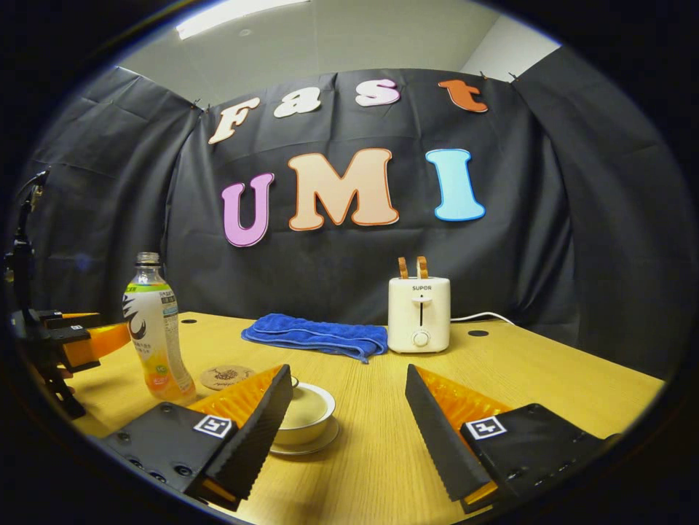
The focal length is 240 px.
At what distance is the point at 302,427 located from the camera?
13.2cm

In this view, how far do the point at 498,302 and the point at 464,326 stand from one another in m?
0.149

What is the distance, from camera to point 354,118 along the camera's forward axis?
0.864 metres

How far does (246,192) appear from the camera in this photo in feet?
2.853

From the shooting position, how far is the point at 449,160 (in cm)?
72.9

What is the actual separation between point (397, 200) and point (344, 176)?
0.730ft

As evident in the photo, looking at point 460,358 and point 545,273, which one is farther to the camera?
point 545,273

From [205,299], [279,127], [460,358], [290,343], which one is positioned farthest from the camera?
[279,127]

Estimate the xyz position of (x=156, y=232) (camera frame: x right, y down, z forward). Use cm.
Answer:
(-96.0, -18.0, 85.6)

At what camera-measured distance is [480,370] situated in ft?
0.983

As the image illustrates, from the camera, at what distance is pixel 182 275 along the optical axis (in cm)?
85.6

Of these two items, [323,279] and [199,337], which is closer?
[199,337]

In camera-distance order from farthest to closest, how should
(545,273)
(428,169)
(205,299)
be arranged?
1. (205,299)
2. (428,169)
3. (545,273)

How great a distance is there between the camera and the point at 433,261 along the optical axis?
699 mm

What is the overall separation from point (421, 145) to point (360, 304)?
2.347 ft

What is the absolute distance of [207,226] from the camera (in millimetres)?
874

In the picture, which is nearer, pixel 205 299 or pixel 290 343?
pixel 290 343

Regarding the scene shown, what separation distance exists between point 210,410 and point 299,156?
961 millimetres

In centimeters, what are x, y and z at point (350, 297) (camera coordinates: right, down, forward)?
(0.3, 13.0, 76.9)

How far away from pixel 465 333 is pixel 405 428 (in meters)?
0.410

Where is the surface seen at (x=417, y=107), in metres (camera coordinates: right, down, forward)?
(0.302, -0.804, 0.811)

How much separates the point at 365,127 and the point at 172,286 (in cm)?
117.6

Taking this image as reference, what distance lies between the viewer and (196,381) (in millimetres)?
254
